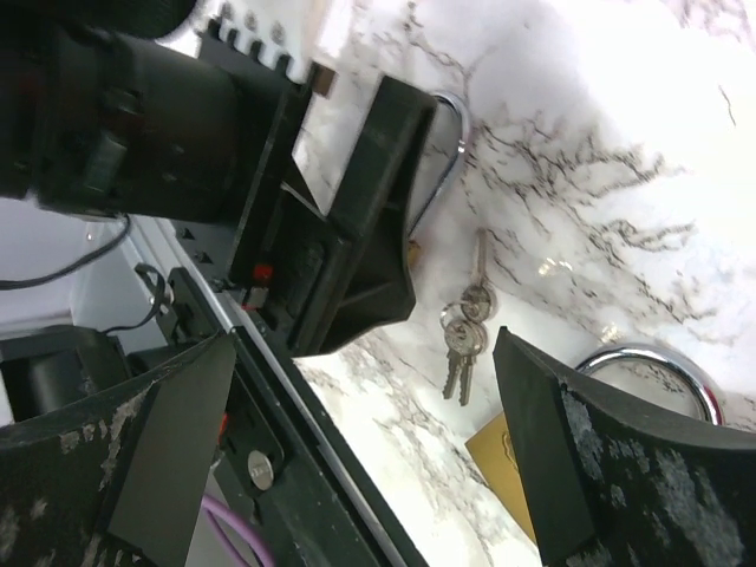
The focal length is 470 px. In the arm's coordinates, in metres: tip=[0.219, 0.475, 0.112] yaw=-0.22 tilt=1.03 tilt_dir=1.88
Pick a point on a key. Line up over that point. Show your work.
Key: at (466, 337)
Spot straight below the gripper: (497, 319)
Gap right in the image ≈ -0.015 m
Gap up in the image ≈ -0.010 m
Image right, in the arm's axes = (cos(yaw), sin(yaw)) = (cos(-0.22), sin(-0.22)) = (0.976, -0.218)
Image up, in the arm's axes = (-sin(yaw), cos(yaw)) = (0.218, 0.976)
Move = gap right * image right + gap up * image up = -0.015 * (0.976, -0.218) + (-0.010) * (0.218, 0.976) = (-0.017, -0.006) m
Goal = tip + move = (0.219, 0.475) + (-0.017, -0.006) = (0.202, 0.469) m
Length of the move = sqrt((-0.017)^2 + (-0.006)^2) = 0.018 m
Lined up before the move (within 0.02 m)? 0.018 < 0.02, so yes
